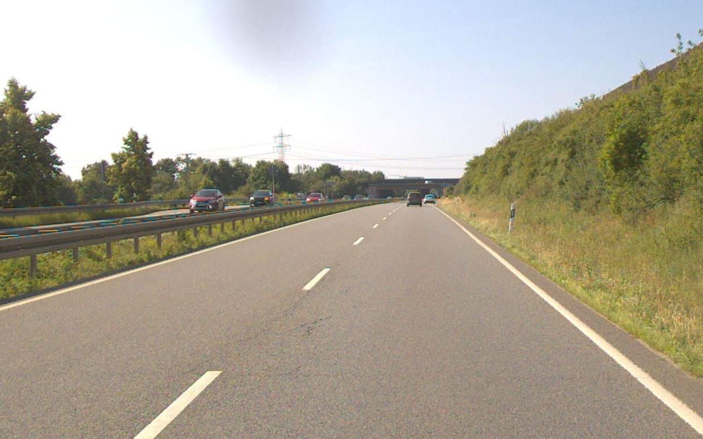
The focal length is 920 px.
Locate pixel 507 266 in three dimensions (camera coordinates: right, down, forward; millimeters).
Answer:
(3151, 911, 18446)

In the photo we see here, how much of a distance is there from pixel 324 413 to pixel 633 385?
2500 millimetres

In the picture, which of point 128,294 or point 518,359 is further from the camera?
point 128,294

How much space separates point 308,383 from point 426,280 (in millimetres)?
8521

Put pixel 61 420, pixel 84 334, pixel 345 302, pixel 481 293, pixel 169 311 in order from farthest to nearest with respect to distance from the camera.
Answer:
pixel 481 293, pixel 345 302, pixel 169 311, pixel 84 334, pixel 61 420

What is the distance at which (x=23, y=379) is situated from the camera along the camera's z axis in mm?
7682

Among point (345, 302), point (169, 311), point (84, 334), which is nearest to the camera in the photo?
point (84, 334)

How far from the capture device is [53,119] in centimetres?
5495

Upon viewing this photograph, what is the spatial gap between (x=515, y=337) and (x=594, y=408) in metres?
3.26

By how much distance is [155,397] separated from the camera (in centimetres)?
698

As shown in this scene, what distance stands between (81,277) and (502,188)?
180ft

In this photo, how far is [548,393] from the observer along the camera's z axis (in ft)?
22.7

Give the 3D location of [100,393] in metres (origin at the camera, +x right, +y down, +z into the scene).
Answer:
(-1.85, 1.23, 7.09)

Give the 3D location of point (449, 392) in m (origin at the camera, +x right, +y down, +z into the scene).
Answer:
(0.74, 1.24, 6.96)

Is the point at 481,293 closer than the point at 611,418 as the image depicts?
No

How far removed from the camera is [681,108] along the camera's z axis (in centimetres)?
2330

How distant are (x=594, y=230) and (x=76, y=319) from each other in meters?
20.9

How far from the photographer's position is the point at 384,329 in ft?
33.9

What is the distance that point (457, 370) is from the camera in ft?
25.8

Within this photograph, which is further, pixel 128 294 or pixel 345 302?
pixel 128 294

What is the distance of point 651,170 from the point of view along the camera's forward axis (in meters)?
22.9

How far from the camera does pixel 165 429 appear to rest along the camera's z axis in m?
6.04

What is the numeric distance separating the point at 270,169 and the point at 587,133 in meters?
20.6
